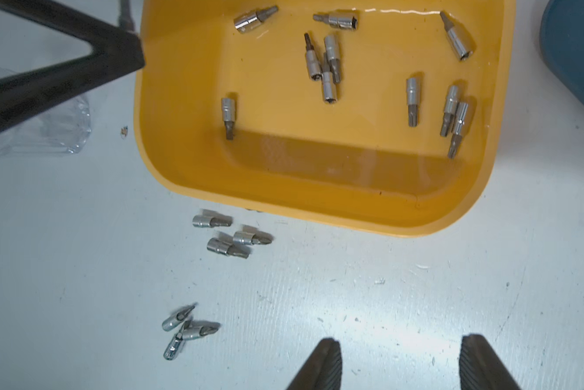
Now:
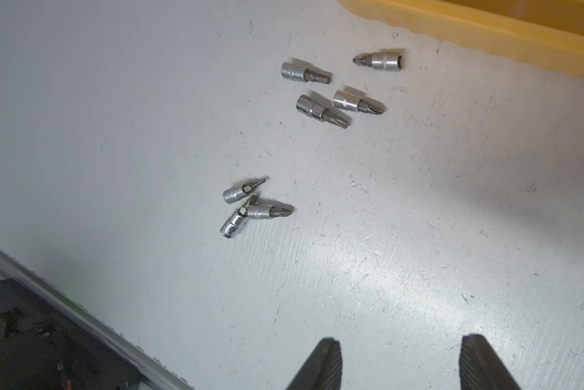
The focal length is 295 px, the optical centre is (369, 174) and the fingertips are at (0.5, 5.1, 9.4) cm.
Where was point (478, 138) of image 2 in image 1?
[340, 250]
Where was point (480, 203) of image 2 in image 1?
[350, 297]
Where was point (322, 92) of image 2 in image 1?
[227, 232]
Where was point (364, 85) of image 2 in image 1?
[256, 223]
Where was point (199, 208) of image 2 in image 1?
[146, 337]
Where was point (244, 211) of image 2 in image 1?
[180, 335]
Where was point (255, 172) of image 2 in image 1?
[186, 301]
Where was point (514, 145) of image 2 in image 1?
[364, 251]
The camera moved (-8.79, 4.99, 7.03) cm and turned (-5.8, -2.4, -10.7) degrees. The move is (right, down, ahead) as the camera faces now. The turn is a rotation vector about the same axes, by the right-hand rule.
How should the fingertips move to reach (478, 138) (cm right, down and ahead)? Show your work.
Same point in image 1: (340, 250)
Lens distortion: small
Corrected for the turn = (340, 250) rotated by (5.8, 2.4, 10.7) degrees = (342, 213)
Shift in x = 342 - 478 = -136 px
Pixels from centre = 342 - 369 = -27 px
Depth = (focal length * move right - pixels from centre * move ahead) / shift = (295 * (-8.79) - (-27) * 7.03) / (-136) = (-2593.05 - (-189.81)) / (-136) = -2403.24 / (-136) = 17.7 cm
Right of the camera = (x - centre x) * depth / focal length = (478 - 369) * 17.7 / 295 = 6.5 cm
Down from the camera = (y - centre y) * depth / focal length = (138 - 174) * 17.7 / 295 = -2.2 cm
Offset = (right, down, depth) - fingertips = (6.5, -2.2, 17.7) - (0.5, 5.1, 9.4) = (6.0, -7.3, 8.3) cm
Between the fingers? no
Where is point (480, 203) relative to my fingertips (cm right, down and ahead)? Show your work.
Same point in image 1: (350, 297)
Lens distortion: small
Corrected for the turn = (350, 297) rotated by (5.8, 2.4, 10.7) degrees = (344, 259)
Shift in x = 344 - 480 = -136 px
Pixels from centre = 344 - 369 = -25 px
Depth = (focal length * move right - pixels from centre * move ahead) / shift = (295 * (-8.79) - (-25) * 7.03) / (-136) = (-2593.05 - (-175.75)) / (-136) = -2417.3 / (-136) = 17.8 cm
Right of the camera = (x - centre x) * depth / focal length = (480 - 369) * 17.8 / 295 = 6.7 cm
Down from the camera = (y - centre y) * depth / focal length = (203 - 174) * 17.8 / 295 = 1.7 cm
Offset = (right, down, depth) - fingertips = (6.7, 1.7, 17.8) - (0.5, 5.1, 9.4) = (6.2, -3.4, 8.4) cm
Between the fingers? no
